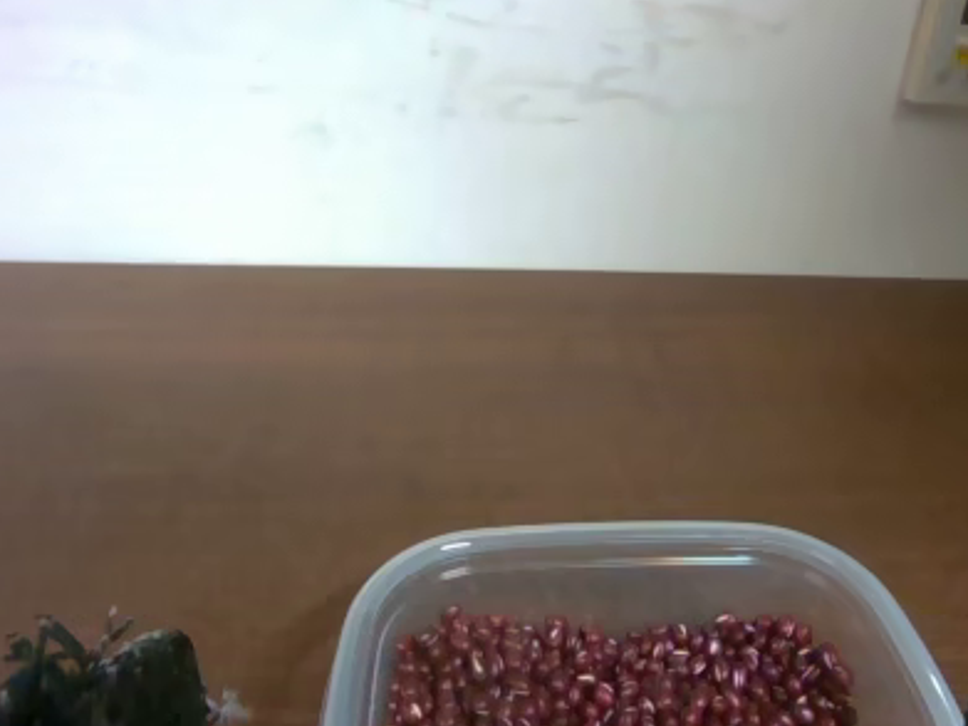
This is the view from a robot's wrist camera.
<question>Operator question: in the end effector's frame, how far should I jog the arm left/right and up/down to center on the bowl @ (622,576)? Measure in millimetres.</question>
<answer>7 millimetres to the right / 92 millimetres down</answer>
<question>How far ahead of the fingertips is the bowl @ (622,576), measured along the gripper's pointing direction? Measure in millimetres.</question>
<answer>138 millimetres</answer>
